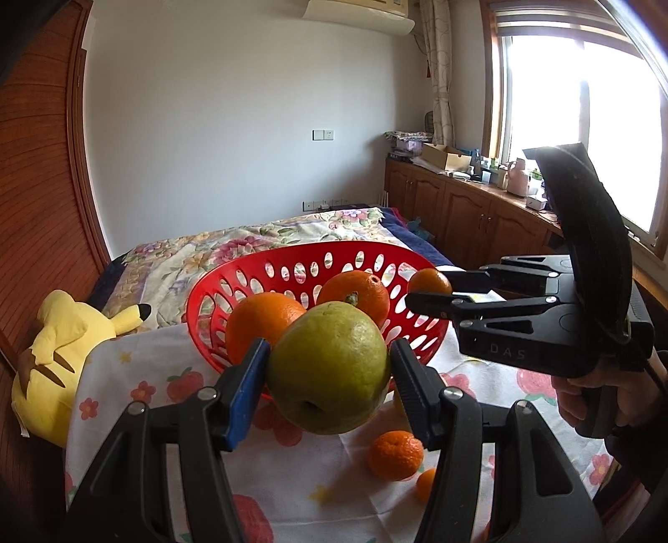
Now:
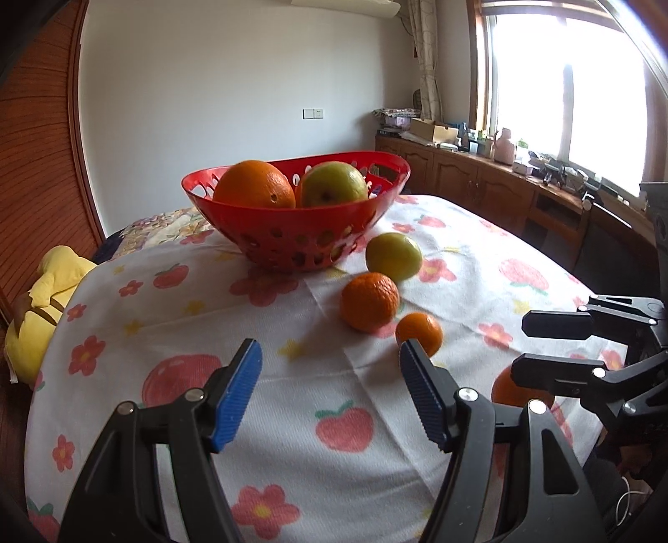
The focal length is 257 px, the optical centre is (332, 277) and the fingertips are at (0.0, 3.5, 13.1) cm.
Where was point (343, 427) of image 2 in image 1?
out of view
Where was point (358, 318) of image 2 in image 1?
[384, 474]
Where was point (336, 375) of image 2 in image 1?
[362, 518]
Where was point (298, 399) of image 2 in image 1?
[330, 538]
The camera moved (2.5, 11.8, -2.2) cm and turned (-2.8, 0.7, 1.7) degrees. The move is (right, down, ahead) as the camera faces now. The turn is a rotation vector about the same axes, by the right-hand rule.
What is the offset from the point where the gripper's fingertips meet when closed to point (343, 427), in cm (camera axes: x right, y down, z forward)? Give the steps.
In image 1: out of view, so can't triangulate
Depth by eye ≈ 13.5 cm
Right of the camera ≈ 0.7 cm
Down from the camera ≈ 8.9 cm
From the fingertips = (right, down, depth) − fingertips = (0.7, 8.9, 13.5) − (0.0, 3.5, 13.1) = (0.7, 5.4, 0.4) cm
Between the fingers? no
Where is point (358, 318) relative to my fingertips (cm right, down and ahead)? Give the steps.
In image 1: (384, 474)
Lens distortion: too large to triangulate
Depth by eye ≈ 18.4 cm
Right of the camera = (x − centre x) × depth / focal length = (358 − 332) × 18.4 / 257 = 1.9 cm
Down from the camera = (y − centre y) × depth / focal length = (318 − 277) × 18.4 / 257 = 2.9 cm
From the fingertips = (right, down, depth) − fingertips = (1.9, 2.9, 18.4) − (0.0, 3.5, 13.1) = (1.9, -0.6, 5.3) cm
Between the fingers? no
